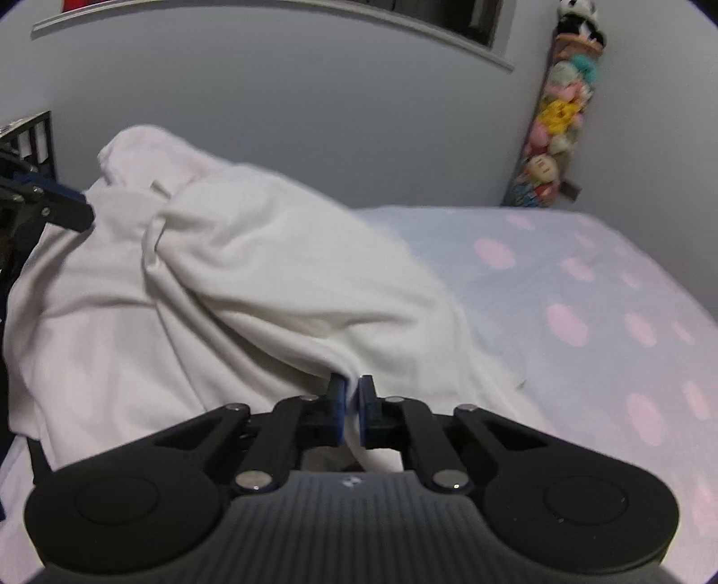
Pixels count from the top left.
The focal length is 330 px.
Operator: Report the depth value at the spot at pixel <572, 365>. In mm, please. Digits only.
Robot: 279
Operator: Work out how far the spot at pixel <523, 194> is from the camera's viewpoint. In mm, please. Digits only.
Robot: 1584
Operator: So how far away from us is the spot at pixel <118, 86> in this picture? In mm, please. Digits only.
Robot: 639
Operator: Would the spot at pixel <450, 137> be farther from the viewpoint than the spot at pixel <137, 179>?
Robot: Yep.
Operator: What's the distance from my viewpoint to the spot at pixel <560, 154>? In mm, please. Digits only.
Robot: 1378
